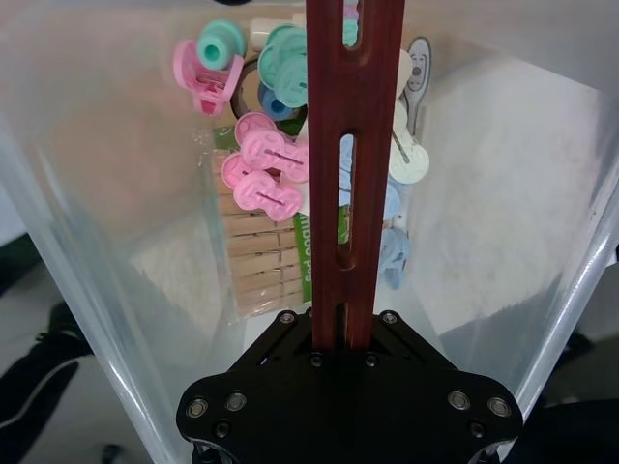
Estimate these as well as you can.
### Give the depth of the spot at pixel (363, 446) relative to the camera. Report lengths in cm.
About 9.8 centimeters from the camera.

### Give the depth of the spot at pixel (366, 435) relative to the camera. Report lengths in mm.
I'd estimate 100 millimeters.

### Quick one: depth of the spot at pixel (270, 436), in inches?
It's 3.9 inches away.

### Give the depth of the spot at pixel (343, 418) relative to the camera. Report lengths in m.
Roughly 0.105 meters.

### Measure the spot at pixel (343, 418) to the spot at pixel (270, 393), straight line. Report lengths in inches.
Approximately 0.9 inches.

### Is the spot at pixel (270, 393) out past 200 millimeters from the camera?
nope

